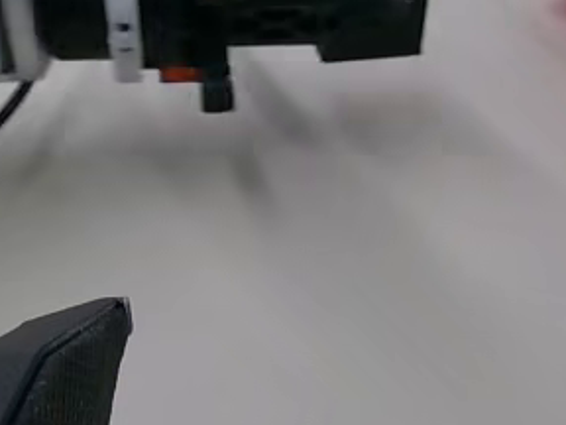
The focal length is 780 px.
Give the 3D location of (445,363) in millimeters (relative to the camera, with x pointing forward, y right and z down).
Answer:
(262, 56, 52)

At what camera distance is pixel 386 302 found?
28.5cm

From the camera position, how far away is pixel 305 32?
306 millimetres

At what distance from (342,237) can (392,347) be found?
0.060 metres

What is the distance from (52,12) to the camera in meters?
0.294

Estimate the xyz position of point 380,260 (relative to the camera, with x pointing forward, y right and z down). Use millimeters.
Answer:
(303, 38, 19)

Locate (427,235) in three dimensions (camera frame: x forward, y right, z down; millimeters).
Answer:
(313, 59, 9)

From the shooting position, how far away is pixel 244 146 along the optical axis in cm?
36.0

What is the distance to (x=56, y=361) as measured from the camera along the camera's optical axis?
7.7 cm

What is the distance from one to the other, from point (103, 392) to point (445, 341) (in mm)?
196

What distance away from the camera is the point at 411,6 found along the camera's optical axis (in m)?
0.307

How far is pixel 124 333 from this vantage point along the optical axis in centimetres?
10.1

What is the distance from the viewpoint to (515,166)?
1.137 ft

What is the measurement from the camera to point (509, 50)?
1.393ft
